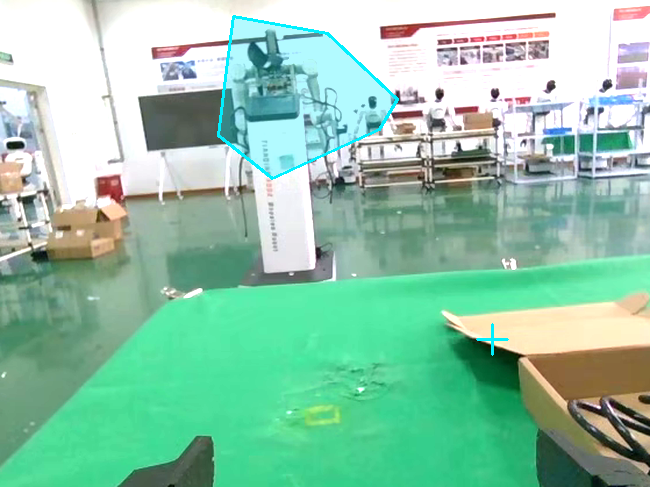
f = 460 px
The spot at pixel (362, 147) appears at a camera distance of 20 ft.
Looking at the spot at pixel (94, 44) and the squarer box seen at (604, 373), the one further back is the spot at pixel (94, 44).
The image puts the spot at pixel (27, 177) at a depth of 16 ft.
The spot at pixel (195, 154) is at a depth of 23 ft.
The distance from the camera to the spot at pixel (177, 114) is 22 ft.
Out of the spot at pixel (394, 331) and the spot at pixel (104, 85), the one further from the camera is the spot at pixel (104, 85).
